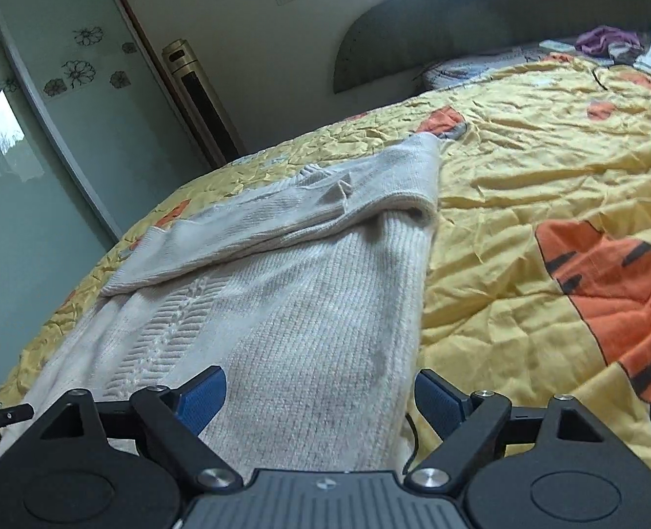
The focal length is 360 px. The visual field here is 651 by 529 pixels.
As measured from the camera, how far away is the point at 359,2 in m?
1.252

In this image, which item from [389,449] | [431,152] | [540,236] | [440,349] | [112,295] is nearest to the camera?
[389,449]

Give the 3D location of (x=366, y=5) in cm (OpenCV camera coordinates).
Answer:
(17.4, -111.0, 125.8)

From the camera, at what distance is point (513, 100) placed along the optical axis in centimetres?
50.4

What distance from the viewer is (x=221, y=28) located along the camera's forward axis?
136.8cm

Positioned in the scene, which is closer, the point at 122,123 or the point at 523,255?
the point at 523,255

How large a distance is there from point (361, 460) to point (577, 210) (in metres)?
0.235

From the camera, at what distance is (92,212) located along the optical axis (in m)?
1.075

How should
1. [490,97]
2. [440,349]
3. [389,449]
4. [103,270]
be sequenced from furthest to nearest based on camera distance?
[103,270], [490,97], [440,349], [389,449]

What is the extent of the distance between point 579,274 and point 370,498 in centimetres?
18.8

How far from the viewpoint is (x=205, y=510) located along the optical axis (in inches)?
1.78

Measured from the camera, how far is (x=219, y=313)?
309 millimetres

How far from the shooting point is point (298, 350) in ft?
0.735

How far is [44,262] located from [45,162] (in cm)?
34.1

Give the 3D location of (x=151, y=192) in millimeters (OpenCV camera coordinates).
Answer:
(-709, -303, 1350)

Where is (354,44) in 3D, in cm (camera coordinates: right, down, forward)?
(12.2, -94.6, 135.0)

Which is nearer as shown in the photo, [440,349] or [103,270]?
[440,349]

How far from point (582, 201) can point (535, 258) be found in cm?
9.0

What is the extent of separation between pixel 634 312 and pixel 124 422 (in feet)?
0.735

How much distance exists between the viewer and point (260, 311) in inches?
11.12

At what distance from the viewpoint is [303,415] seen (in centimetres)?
18.2

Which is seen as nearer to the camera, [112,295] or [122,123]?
[112,295]

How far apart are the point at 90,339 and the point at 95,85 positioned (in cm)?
126.9
